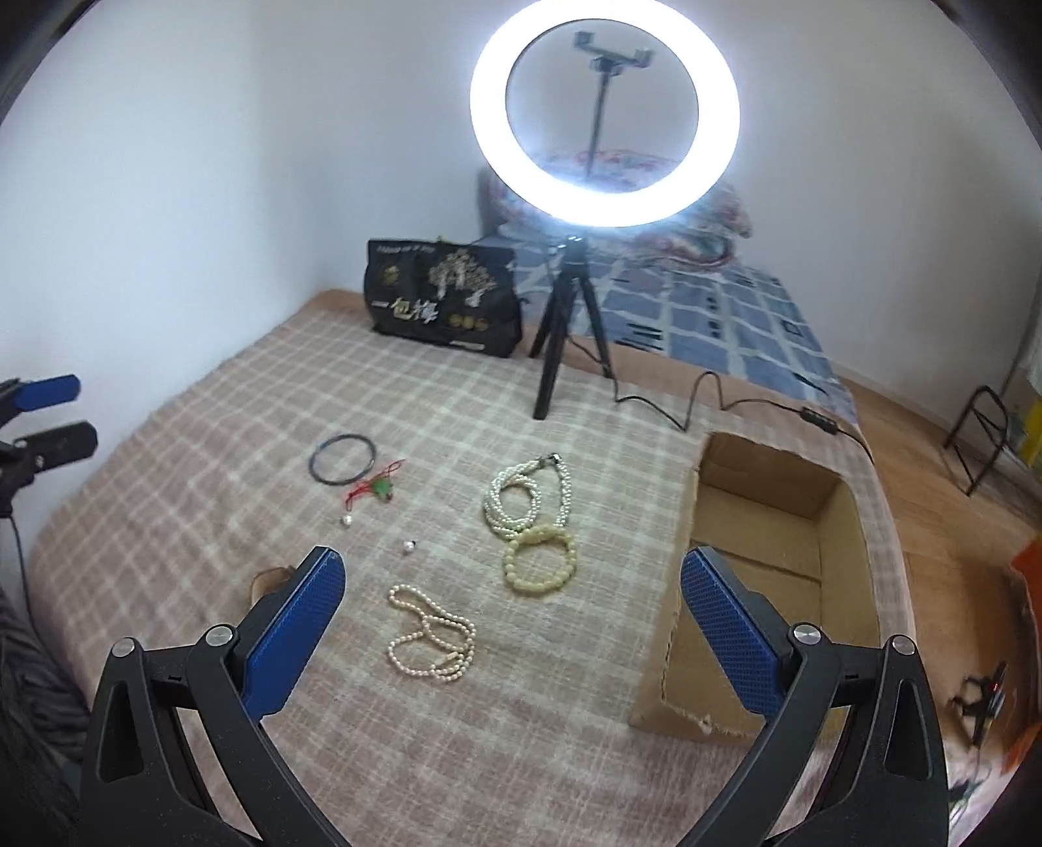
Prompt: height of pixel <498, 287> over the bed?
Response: Relative to the bed, the height of pixel <498, 287> is 9.5 centimetres.

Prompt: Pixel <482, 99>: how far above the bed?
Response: Relative to the bed, the height of pixel <482, 99> is 33.0 centimetres.

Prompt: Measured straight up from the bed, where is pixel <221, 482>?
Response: Measured up from the bed, pixel <221, 482> is at 0.0 centimetres.

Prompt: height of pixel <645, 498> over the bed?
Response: Relative to the bed, the height of pixel <645, 498> is 0.0 centimetres.

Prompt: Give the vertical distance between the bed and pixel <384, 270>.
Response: Measured up from the bed, pixel <384, 270> is at 9.8 centimetres.

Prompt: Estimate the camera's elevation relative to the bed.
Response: The camera is 27.3 centimetres above the bed.

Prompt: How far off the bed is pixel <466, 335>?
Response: Relative to the bed, the height of pixel <466, 335> is 2.3 centimetres.

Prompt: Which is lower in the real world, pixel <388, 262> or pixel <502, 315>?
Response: Of pixel <388, 262> and pixel <502, 315>, pixel <502, 315> is lower.

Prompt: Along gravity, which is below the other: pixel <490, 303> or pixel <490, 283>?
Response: Of pixel <490, 303> and pixel <490, 283>, pixel <490, 303> is lower.

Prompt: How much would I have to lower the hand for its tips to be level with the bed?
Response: The fingertips are 16.1 centimetres off the bed.

